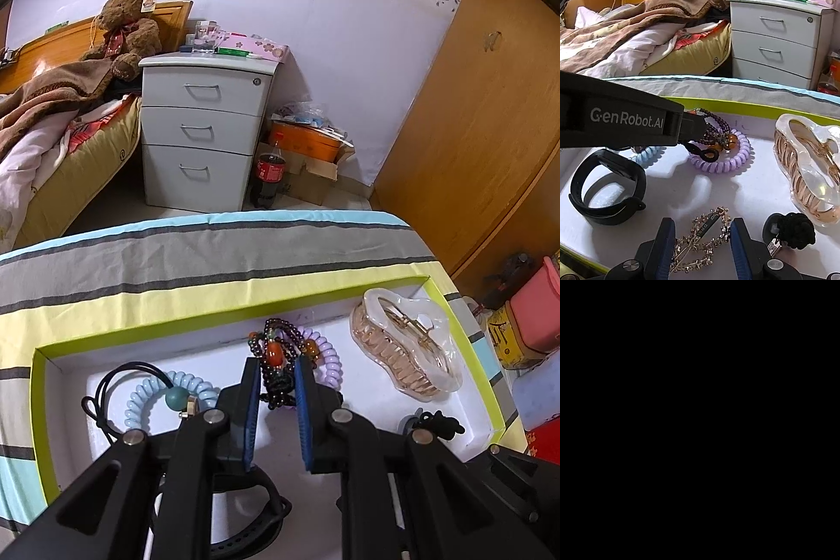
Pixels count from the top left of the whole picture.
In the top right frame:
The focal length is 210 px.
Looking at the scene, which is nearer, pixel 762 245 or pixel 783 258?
pixel 762 245

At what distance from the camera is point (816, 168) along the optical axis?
0.13m

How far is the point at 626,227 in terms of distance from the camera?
134 millimetres

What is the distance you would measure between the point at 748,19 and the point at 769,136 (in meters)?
0.80

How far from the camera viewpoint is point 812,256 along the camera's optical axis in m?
0.11

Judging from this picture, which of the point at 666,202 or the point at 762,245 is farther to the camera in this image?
the point at 666,202

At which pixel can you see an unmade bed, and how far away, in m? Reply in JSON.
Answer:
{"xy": [647, 41], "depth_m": 0.679}

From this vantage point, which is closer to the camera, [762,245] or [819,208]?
[762,245]

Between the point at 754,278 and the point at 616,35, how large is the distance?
0.99 metres

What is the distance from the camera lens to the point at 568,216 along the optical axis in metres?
0.14

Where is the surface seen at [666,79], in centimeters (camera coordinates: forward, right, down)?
(29.9, -4.8, -8.9)

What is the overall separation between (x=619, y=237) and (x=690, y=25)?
0.96 metres

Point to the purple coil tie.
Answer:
(720, 153)

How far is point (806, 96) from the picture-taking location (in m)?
0.24

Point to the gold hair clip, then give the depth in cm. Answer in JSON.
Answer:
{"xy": [702, 240], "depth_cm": 12.2}

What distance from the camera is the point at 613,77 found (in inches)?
22.42

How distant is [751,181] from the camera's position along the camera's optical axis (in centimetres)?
15.5

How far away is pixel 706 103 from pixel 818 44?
2.430 feet

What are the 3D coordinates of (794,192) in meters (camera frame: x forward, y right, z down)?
(0.139, 0.068, 0.036)

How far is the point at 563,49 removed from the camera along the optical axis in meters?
0.96
